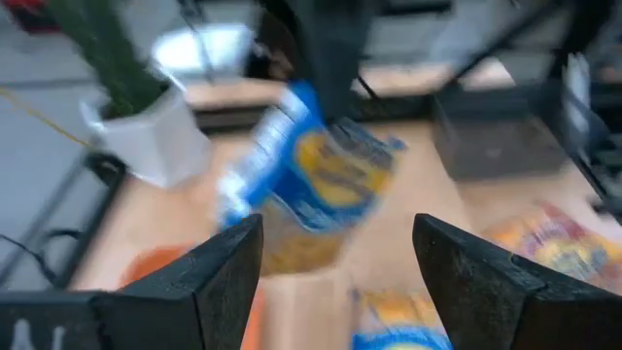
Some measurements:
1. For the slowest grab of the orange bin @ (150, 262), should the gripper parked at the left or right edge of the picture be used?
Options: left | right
right
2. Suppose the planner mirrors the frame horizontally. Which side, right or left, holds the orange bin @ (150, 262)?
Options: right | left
right
